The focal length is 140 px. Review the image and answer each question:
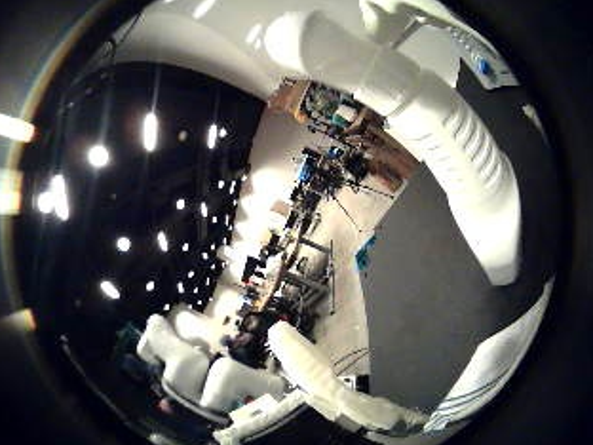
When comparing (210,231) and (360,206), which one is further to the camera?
(210,231)

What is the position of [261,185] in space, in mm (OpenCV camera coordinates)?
(-1598, -1686, 6375)

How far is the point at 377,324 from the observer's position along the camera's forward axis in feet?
0.718

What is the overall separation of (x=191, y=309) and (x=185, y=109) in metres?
7.514

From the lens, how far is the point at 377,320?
224 millimetres

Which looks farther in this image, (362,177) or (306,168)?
(306,168)

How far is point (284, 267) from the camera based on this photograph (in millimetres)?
1831

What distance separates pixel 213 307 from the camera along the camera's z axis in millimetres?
6250

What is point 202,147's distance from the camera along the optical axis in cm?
342.6

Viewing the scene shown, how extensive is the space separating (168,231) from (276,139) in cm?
517.9

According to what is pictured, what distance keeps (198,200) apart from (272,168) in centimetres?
323.0

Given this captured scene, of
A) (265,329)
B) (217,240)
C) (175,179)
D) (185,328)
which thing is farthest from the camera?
(217,240)

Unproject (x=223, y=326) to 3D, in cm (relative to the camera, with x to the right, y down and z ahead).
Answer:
(-336.3, 477.7, 530.0)

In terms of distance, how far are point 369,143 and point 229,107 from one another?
4776mm

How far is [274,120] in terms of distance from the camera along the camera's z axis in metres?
5.106

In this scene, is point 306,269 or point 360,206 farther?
point 306,269

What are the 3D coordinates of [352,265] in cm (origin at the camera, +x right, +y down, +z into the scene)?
(72.3, 55.3, 175.9)

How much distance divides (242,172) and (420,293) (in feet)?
22.805

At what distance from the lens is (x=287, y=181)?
19.579 feet

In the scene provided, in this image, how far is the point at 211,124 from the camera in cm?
326.6

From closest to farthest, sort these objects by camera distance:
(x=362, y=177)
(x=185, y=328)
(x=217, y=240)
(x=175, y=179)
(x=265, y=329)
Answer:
(x=265, y=329), (x=362, y=177), (x=175, y=179), (x=185, y=328), (x=217, y=240)

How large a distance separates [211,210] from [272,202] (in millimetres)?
2662

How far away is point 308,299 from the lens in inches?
100.53
